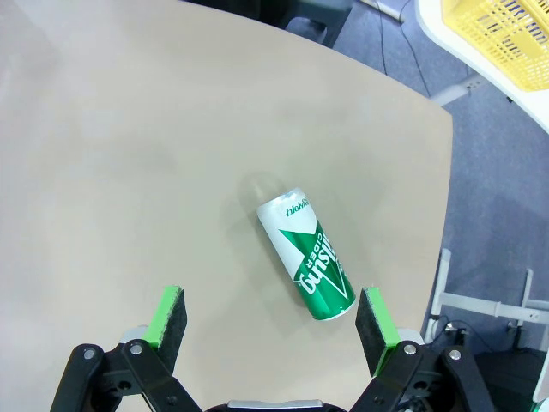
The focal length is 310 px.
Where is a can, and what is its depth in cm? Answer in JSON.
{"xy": [288, 219], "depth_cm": 29.1}
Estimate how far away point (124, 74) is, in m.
0.306
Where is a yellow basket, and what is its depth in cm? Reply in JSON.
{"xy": [508, 30], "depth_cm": 36.9}
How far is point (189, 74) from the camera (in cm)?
32.6
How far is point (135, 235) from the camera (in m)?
0.299
